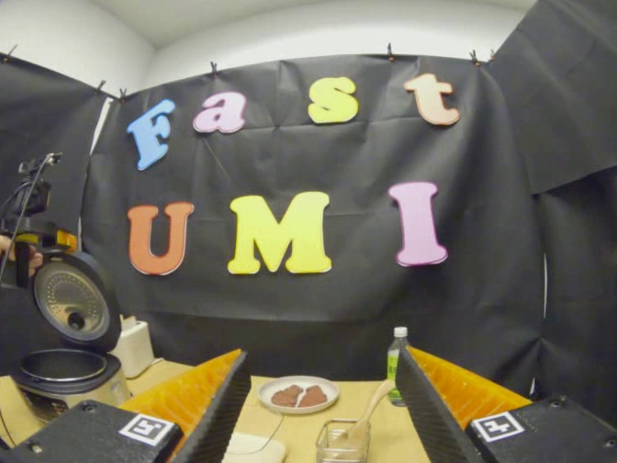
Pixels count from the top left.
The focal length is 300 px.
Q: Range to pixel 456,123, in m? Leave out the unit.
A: 0.952
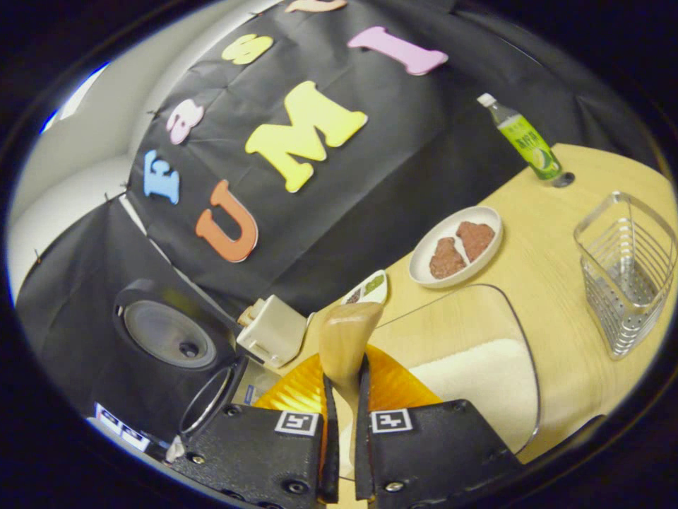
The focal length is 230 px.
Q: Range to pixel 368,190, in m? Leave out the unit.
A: 0.619
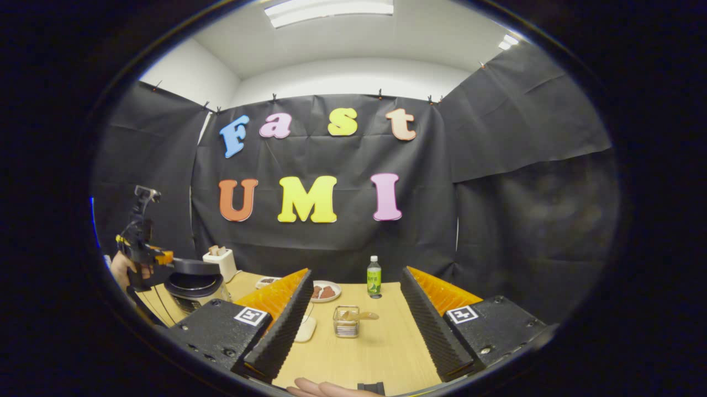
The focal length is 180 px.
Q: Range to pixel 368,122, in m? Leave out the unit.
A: 1.086
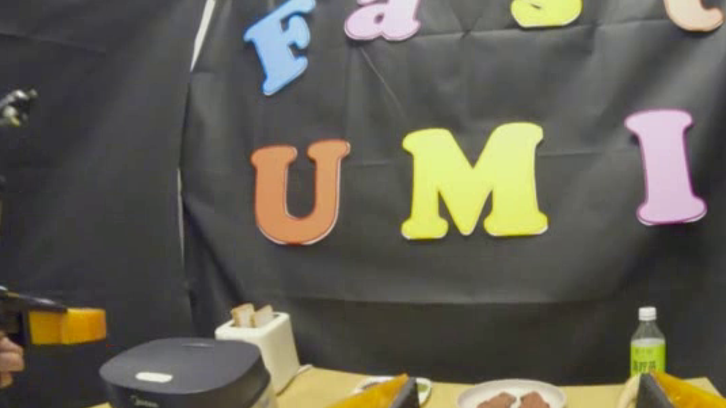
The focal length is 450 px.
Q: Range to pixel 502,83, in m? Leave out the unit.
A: 1.025
